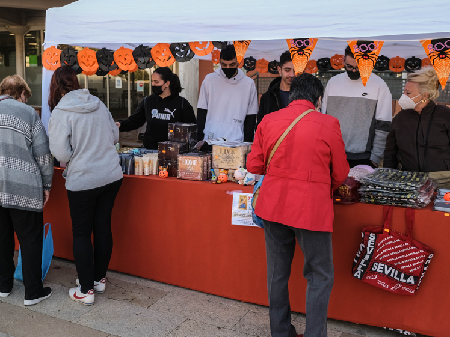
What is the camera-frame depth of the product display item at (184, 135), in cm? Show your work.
Edges: (167, 135), (196, 135)
True size parallel to the image plane ≈ 26.1 cm
Size in pixels = 196 - 167 = 29 px
Focal length ≈ 490 px
Depth = focal length × true size / size in pixels = 490 × 26.1 / 29 = 441.0 cm
